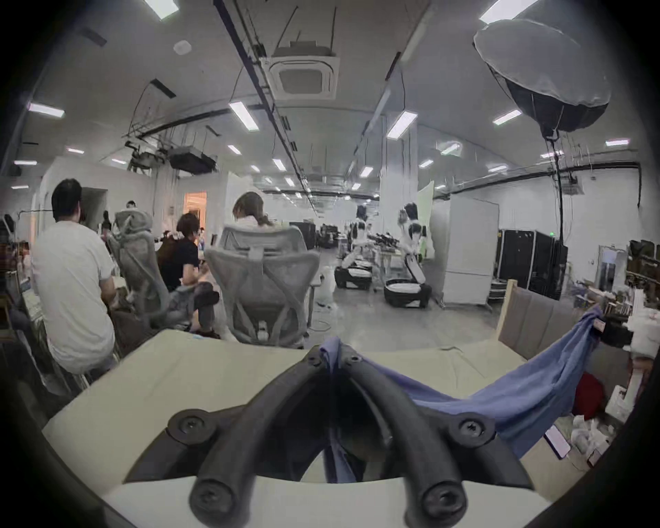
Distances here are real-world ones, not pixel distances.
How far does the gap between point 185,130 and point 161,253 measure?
666.4cm

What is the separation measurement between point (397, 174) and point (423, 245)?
308.0cm

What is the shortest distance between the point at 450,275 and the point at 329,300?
192.6cm

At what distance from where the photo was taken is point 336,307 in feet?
8.594

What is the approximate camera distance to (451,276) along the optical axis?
267.2cm

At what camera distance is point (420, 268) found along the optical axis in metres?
2.760

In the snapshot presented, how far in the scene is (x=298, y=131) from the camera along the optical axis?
5.590 metres

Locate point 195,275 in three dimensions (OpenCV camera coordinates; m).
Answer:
(-0.954, 0.079, 1.172)

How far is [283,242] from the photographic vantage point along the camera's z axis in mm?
761

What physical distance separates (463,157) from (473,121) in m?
1.855

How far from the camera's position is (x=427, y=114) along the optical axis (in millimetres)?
4235

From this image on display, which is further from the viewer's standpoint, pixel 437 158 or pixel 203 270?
pixel 437 158

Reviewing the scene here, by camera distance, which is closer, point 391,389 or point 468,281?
point 391,389

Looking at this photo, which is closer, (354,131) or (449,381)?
(449,381)

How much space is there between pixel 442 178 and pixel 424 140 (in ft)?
5.316

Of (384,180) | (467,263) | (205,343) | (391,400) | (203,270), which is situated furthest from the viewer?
(384,180)

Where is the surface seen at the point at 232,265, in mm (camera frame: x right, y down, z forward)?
(-399, 2, 735)

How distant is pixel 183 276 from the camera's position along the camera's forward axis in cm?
109.6

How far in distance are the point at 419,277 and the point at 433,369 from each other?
7.362ft

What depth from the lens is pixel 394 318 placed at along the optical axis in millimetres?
2348

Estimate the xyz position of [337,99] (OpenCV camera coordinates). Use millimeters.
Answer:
(191, -4489, 4088)

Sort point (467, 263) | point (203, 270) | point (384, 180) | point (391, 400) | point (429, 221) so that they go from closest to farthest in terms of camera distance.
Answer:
1. point (391, 400)
2. point (203, 270)
3. point (467, 263)
4. point (429, 221)
5. point (384, 180)

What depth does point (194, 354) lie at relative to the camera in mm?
676
